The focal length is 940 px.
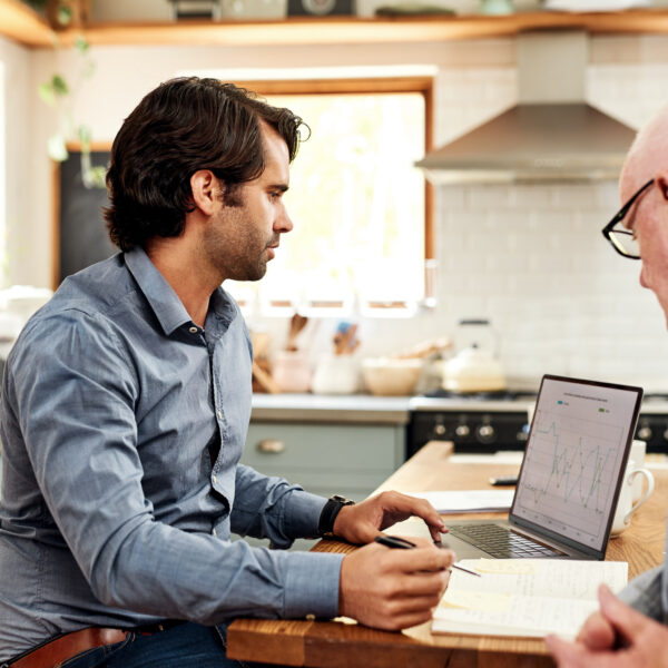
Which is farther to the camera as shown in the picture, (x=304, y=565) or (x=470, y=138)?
(x=470, y=138)

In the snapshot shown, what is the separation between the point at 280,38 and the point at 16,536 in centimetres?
331

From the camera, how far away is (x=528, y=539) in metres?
1.74

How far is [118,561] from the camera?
1278 millimetres

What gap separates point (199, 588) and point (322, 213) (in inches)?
140

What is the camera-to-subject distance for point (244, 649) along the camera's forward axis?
1231 millimetres

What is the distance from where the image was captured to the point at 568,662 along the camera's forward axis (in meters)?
1.08

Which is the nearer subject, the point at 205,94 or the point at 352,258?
the point at 205,94

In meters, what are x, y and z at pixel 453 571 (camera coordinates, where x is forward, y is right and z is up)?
(1.48, 0.19, -0.37)

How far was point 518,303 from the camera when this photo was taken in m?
4.46

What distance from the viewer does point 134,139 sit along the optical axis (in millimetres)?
1725

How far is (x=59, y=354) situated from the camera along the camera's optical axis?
4.64ft

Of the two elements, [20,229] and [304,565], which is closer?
[304,565]

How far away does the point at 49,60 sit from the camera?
15.4ft

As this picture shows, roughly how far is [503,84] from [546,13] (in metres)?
0.41

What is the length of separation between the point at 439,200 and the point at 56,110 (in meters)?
1.97

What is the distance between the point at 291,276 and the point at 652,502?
9.24ft

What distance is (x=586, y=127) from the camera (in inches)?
157

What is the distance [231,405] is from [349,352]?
2730mm

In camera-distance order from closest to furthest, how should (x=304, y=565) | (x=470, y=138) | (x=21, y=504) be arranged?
(x=304, y=565) < (x=21, y=504) < (x=470, y=138)

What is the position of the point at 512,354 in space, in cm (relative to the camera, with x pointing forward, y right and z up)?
(446, 85, -10)

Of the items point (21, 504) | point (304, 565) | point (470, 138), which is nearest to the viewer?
point (304, 565)

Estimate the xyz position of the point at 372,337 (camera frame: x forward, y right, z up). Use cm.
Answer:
(457, 19, -2)
